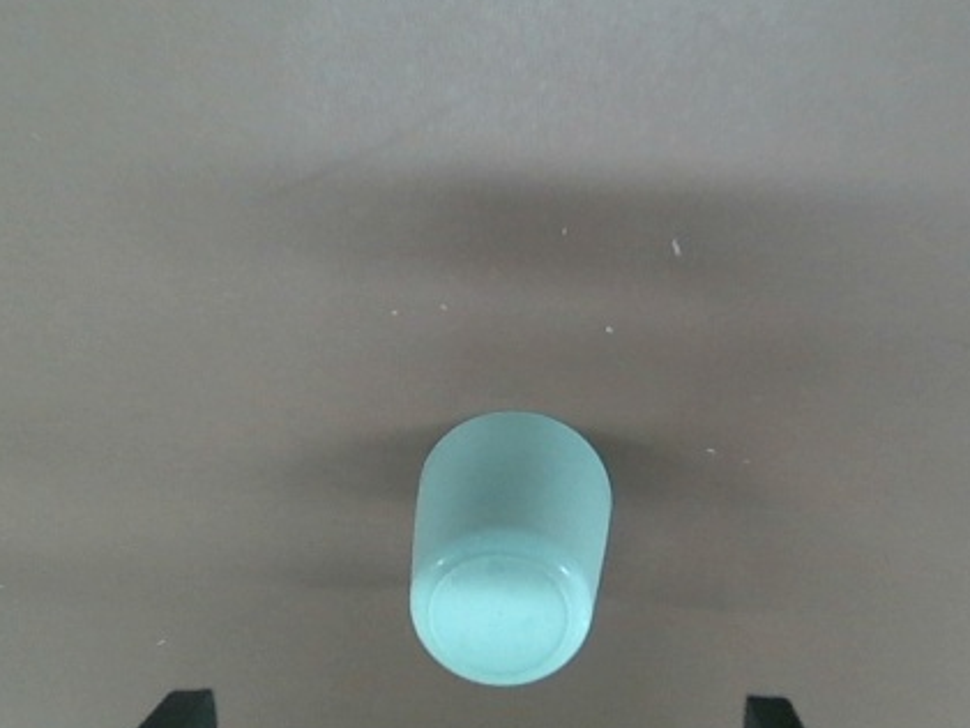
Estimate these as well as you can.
[INFO] width of the light blue cup at 514,487: 6.1 cm
[INFO] viewer distance to the light blue cup at 514,487: 29.6 cm
